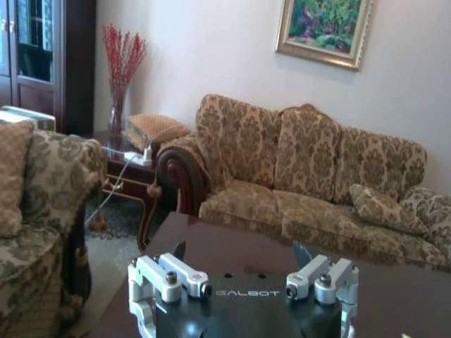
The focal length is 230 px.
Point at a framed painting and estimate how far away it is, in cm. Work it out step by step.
Location: (325, 31)
Edges: (281, 18), (366, 35)
Apparent size = √((366 − 281)² + (35 − 18)²) = 87 px
Actual size ≈ 78.3 cm
Distance = focal length × actual size / apparent size = 230 × 78.3 / 87 = 207.0 cm
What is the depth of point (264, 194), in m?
1.740
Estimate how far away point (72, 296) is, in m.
1.025
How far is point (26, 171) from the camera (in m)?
0.937
